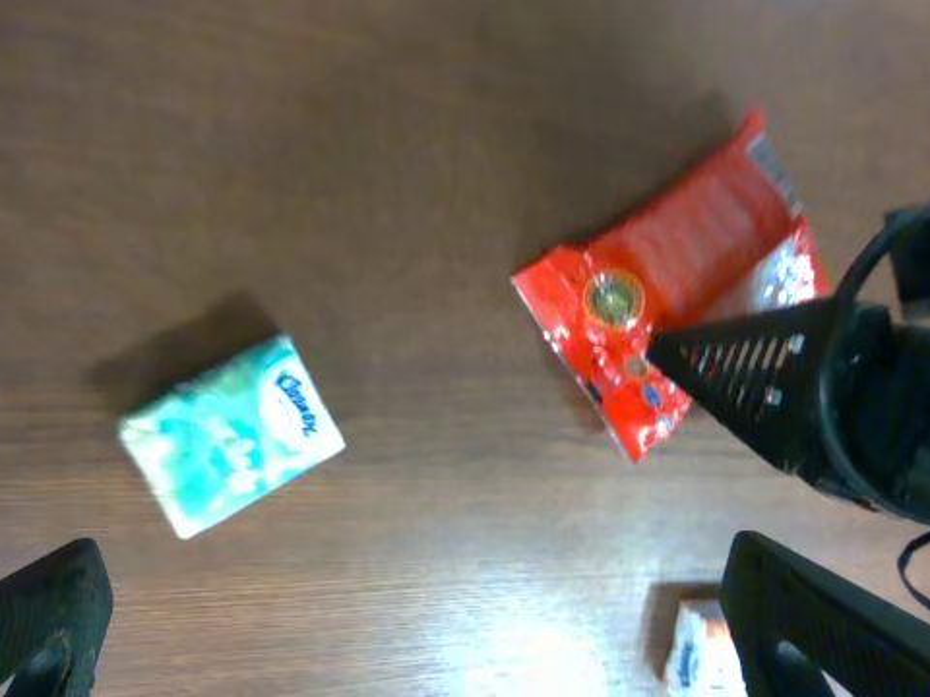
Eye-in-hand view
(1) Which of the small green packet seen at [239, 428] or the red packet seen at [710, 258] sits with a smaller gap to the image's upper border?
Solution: the red packet
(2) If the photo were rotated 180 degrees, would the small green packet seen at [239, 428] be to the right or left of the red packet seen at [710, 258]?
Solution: right
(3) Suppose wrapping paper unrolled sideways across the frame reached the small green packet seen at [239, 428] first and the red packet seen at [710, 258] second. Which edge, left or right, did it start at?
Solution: left
